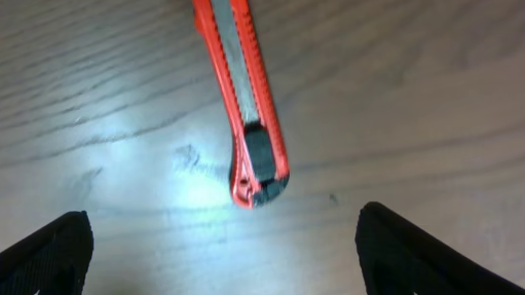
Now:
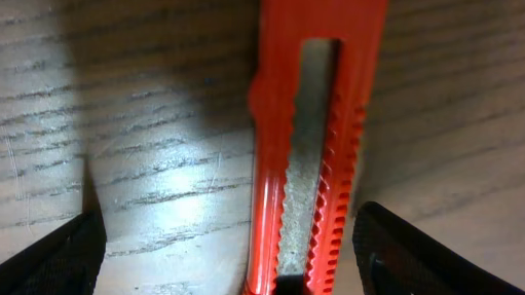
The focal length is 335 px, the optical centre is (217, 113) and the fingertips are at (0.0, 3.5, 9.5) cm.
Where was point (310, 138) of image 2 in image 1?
[230, 35]
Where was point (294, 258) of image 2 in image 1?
[250, 110]
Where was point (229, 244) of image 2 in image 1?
[210, 114]
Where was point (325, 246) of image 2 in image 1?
[261, 94]
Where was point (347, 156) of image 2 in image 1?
[250, 41]
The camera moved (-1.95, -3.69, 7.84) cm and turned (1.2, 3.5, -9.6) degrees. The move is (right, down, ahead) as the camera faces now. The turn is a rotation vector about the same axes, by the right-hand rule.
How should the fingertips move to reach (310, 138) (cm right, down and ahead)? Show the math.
Same point in image 1: (230, 35)
Lens distortion: small
Corrected for the turn = (230, 35) rotated by (-1.2, -3.5, 9.6) degrees = (222, 44)
Parallax in y = 44 − 138 = -94 px
Pixels from centre = 44 − 113 = -69 px
Depth = (focal length × move down − pixels from centre × move ahead) ÷ parallax = (335 × (-3.69) − (-69) × 7.84) ÷ (-94) = (-1236.15 − (-540.96)) ÷ (-94) = -695.19 ÷ (-94) = 7.4 cm
Right of the camera = (x − centre x) × depth ÷ focal length = (310 − 217) × 7.4 ÷ 335 = 2.1 cm
Down from the camera = (y − centre y) × depth ÷ focal length = (138 − 113) × 7.4 ÷ 335 = 0.6 cm
Offset = (right, down, depth) − fingertips = (2.1, 0.6, 7.4) − (0.0, 3.5, 9.5) = (2.1, -2.9, -2.1) cm
Between the fingers? no
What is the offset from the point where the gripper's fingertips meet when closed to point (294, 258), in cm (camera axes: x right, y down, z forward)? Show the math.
Same point in image 1: (250, 110)
Lens distortion: small
Corrected for the turn = (250, 110) rotated by (-1.2, -3.5, 9.6) degrees = (229, 121)
Parallax in y = 121 − 258 = -137 px
Pixels from centre = 121 − 113 = 8 px
Depth = (focal length × move down − pixels from centre × move ahead) ÷ parallax = (335 × (-3.69) − 8 × 7.84) ÷ (-137) = (-1236.15 − 62.72) ÷ (-137) = -1298.87 ÷ (-137) = 9.5 cm
Right of the camera = (x − centre x) × depth ÷ focal length = (294 − 217) × 9.5 ÷ 335 = 2.2 cm
Down from the camera = (y − centre y) × depth ÷ focal length = (258 − 113) × 9.5 ÷ 335 = 4.1 cm
Offset = (right, down, depth) − fingertips = (2.2, 4.1, 9.5) − (0.0, 3.5, 9.5) = (2.2, 0.6, 0.0) cm
Between the fingers? maybe
